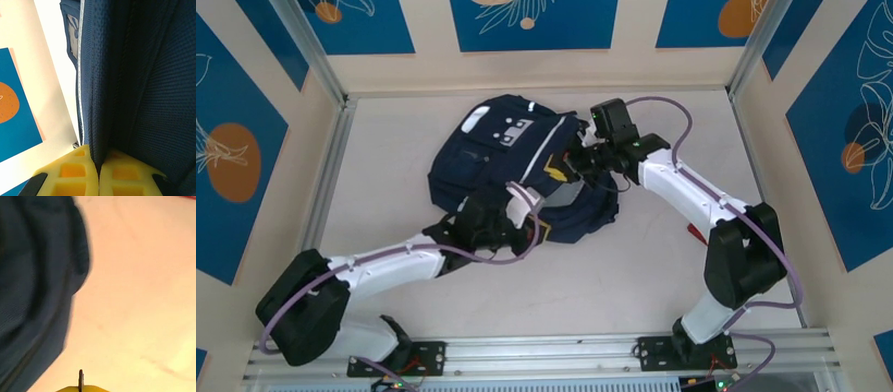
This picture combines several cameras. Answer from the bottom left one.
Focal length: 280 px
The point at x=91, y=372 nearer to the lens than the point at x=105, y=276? yes
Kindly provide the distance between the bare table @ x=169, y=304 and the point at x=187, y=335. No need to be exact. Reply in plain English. The vector from the bare table @ x=169, y=304 to the point at x=187, y=335 has a length of 0.04 m.
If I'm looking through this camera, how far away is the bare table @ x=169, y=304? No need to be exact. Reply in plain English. The distance between the lens and the bare table @ x=169, y=304 is 0.30 m.
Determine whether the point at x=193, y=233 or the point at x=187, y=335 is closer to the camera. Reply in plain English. For the point at x=193, y=233 versus the point at x=187, y=335, closer to the camera is the point at x=187, y=335.
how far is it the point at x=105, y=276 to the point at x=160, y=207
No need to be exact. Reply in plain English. The Euclidean distance from the point at x=105, y=276 to the point at x=160, y=207 measures 0.16 m.
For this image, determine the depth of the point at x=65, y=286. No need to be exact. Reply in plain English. From the look of it, the point at x=65, y=286 is 0.23 m from the camera.
